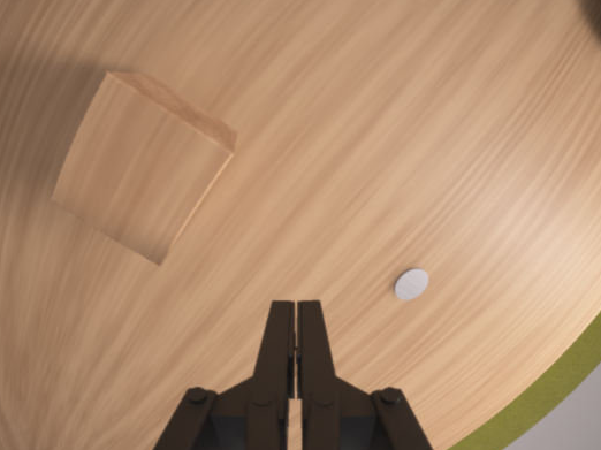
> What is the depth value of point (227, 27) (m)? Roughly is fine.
0.12 metres from the camera.
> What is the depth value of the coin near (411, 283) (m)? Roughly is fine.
0.19 metres from the camera.
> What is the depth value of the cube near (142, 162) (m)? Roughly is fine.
0.09 metres from the camera.
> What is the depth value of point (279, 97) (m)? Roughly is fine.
0.13 metres from the camera.
